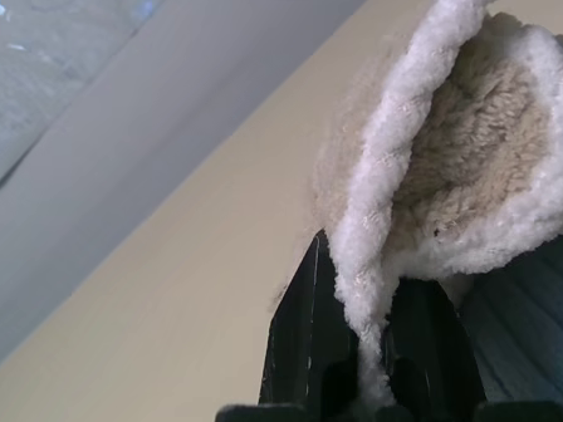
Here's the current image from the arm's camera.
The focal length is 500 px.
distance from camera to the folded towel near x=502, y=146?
10 cm
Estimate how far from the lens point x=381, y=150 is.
9 cm
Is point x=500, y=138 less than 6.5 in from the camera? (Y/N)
Y
